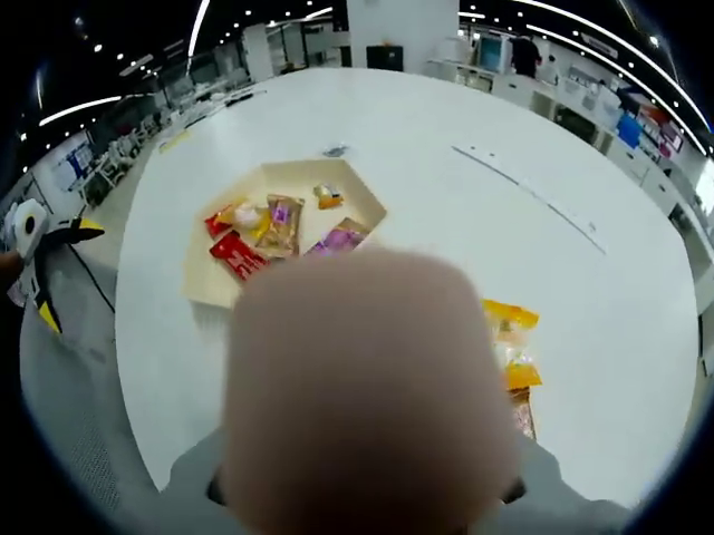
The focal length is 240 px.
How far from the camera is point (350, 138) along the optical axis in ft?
1.188

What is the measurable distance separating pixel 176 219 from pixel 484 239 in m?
0.417

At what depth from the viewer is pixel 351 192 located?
23.8cm

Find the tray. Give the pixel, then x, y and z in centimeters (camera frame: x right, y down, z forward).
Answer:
[210, 281], at (-14.9, 1.8, 19.6)

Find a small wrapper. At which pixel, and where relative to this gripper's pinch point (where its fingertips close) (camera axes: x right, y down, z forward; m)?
(335, 151), offset (-0.051, -0.217, 0.185)

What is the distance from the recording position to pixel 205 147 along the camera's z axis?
44.8 centimetres

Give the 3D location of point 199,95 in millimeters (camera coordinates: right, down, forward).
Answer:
(-3561, -3668, 3209)

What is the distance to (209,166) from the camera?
36.8 cm

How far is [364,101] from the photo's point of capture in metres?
0.508

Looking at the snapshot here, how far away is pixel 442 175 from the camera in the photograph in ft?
0.923

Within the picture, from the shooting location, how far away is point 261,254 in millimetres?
195

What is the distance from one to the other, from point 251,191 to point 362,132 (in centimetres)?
22.9

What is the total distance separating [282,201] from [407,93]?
606 mm

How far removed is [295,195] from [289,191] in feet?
0.045

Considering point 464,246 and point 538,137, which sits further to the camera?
point 538,137

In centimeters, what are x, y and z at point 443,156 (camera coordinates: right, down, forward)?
(12.0, -15.9, 31.2)

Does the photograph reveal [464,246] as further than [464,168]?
No

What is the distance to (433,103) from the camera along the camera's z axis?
1.635 ft

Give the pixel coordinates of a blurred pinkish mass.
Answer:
[363, 390]

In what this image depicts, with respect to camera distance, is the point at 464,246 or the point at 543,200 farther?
the point at 543,200

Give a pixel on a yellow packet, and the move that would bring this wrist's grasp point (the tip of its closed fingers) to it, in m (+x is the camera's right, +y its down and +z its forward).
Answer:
[511,321], offset (0.097, -0.013, 0.016)
